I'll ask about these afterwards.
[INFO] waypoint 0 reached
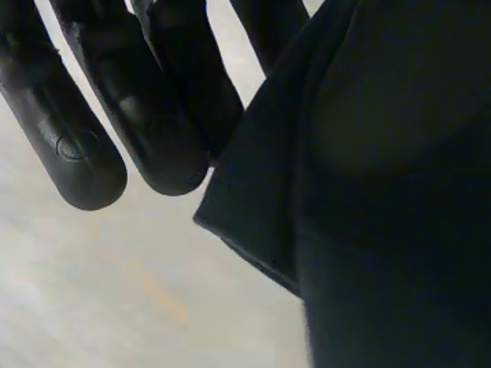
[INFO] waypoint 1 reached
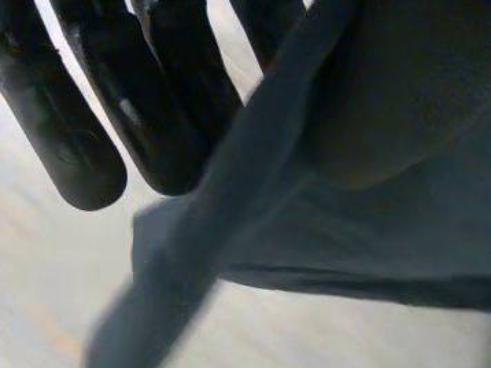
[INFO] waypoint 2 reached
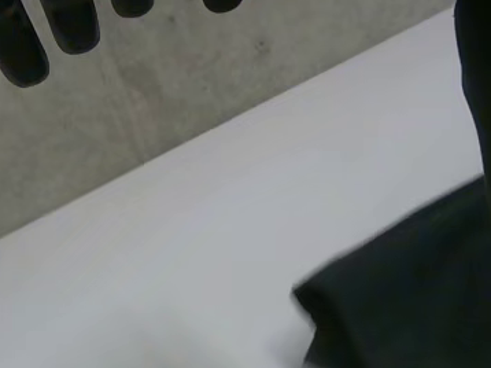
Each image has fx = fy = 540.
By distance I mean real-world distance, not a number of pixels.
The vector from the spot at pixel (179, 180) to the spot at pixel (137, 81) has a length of 15.5 cm.
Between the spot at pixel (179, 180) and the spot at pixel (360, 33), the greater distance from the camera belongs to the spot at pixel (360, 33).
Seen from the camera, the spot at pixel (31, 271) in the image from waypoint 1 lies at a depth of 59.7 cm.
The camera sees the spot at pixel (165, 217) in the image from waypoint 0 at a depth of 60.9 cm.
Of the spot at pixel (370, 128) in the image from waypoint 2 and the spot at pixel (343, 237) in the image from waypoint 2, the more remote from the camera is the spot at pixel (370, 128) in the image from waypoint 2.
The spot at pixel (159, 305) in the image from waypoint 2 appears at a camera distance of 40.7 cm.
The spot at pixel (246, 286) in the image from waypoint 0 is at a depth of 56.6 cm.
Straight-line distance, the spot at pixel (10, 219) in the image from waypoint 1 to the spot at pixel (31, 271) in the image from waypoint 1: 6.9 cm.
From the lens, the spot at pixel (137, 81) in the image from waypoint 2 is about 68.2 cm away.
